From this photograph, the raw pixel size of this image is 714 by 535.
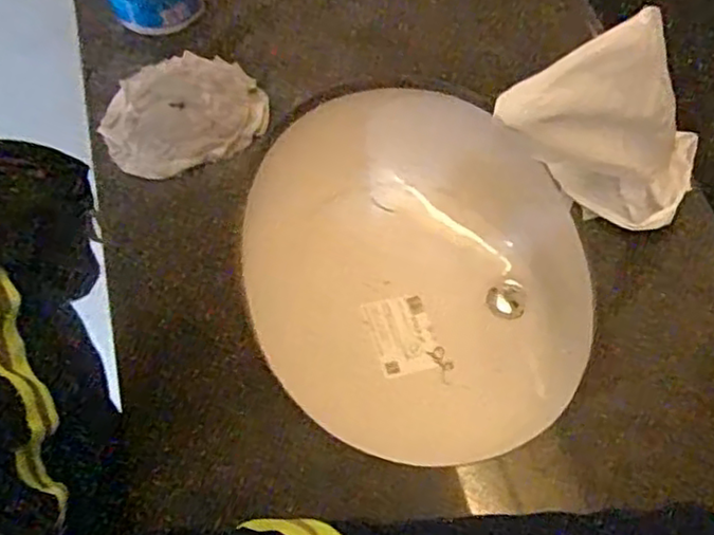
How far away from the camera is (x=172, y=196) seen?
29.41 inches

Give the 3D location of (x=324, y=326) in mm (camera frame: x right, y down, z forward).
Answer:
(-36, 71, 836)

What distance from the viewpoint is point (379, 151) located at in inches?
35.00

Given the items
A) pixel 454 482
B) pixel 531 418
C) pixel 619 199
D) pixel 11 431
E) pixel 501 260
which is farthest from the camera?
pixel 501 260

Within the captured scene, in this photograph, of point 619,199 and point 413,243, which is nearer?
point 619,199

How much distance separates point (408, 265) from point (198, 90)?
1.029 feet

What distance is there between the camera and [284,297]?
33.61 inches

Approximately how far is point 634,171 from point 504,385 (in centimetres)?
31.5

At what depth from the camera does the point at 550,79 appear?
1.744 feet

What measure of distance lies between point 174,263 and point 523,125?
0.367 m

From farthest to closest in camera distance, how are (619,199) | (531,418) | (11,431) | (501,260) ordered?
(501,260) > (531,418) > (619,199) > (11,431)

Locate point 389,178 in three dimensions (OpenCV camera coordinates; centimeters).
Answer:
(4.5, -11.2, 88.5)

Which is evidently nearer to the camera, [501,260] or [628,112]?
[628,112]

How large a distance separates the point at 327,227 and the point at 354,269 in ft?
0.210

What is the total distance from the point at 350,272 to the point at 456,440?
248 mm

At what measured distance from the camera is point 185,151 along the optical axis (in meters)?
0.767

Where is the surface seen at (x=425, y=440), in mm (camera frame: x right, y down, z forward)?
(78, 191, 755)

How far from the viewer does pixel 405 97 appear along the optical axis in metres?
0.879

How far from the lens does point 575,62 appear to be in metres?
0.522

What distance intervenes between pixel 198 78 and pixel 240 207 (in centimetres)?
17.4

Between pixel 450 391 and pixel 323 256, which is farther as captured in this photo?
pixel 323 256

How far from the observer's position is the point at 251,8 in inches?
34.29

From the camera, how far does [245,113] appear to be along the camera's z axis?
2.550 feet
